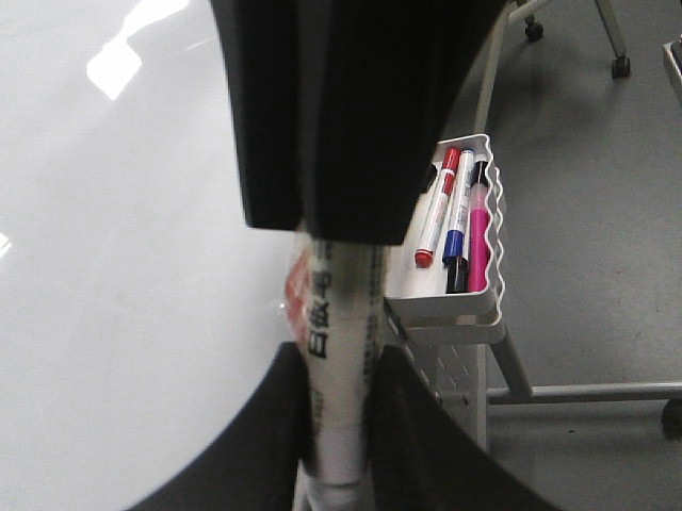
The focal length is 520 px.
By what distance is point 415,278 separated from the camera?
1.498 feet

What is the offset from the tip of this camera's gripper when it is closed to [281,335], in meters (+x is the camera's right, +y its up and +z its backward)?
(-0.025, -0.010, -0.106)

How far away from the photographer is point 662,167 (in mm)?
1328

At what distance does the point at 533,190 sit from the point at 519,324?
0.438 meters

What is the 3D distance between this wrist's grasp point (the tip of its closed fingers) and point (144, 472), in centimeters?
9.9

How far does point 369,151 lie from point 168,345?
14.7cm

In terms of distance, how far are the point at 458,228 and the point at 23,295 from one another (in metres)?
0.351

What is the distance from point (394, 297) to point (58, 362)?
0.281 meters

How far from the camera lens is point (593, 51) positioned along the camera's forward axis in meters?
1.768

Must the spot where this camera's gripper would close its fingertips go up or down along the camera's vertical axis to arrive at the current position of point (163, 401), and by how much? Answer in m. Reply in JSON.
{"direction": "down", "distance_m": 0.027}

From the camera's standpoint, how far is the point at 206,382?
0.655ft

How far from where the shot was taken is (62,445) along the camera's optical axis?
0.564ft

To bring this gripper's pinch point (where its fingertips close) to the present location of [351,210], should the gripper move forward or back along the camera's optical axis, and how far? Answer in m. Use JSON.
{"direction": "back", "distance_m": 0.025}

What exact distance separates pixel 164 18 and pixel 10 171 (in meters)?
0.149

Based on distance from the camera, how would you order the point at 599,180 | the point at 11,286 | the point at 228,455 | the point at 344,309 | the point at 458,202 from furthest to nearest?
the point at 599,180
the point at 458,202
the point at 11,286
the point at 344,309
the point at 228,455

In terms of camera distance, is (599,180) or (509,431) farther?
(599,180)

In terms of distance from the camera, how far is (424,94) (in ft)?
0.280

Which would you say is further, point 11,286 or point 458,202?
point 458,202

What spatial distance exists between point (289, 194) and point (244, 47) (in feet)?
0.104

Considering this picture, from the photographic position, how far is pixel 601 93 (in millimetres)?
1612

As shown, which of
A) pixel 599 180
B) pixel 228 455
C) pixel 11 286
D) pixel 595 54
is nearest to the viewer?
pixel 228 455

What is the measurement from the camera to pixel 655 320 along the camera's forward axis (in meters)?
1.073

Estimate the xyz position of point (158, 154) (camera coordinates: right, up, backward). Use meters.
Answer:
(-0.090, 0.039, -0.258)

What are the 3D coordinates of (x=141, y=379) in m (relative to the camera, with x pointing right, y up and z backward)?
(-0.073, -0.053, -0.193)

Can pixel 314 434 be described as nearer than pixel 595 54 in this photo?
Yes

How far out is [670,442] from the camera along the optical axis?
2.992 feet

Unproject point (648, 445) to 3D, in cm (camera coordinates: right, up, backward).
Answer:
(53.4, -36.8, -92.2)
